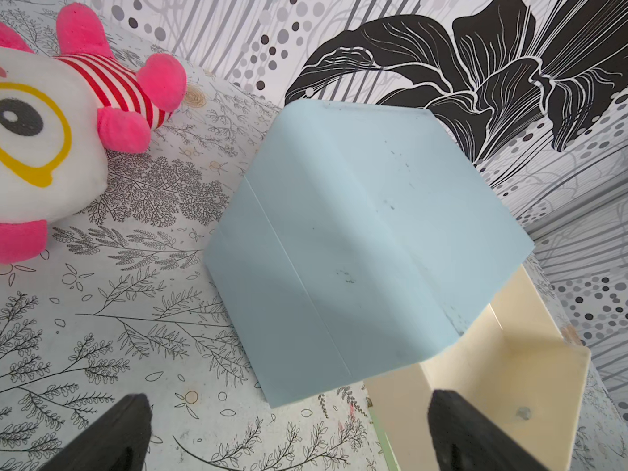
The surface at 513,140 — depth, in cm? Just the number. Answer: 58.1
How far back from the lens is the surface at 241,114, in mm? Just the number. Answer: 395
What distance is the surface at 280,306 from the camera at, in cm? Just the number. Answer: 18.7
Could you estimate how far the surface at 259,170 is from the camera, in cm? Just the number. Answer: 17.0
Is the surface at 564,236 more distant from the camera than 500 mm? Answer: Yes
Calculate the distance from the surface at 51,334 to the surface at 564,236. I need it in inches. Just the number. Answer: 36.4
